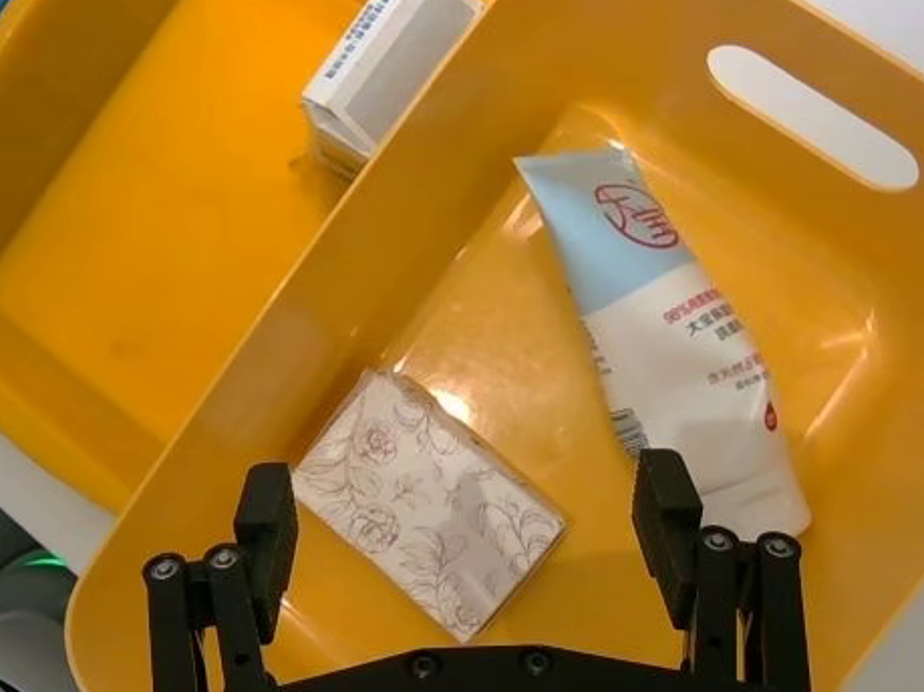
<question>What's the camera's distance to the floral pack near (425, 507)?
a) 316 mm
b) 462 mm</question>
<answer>a)</answer>
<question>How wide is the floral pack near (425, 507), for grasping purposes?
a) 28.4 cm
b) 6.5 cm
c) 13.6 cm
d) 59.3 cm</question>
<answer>b)</answer>
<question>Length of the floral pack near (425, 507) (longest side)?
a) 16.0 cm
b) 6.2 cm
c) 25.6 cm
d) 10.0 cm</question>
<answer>d)</answer>
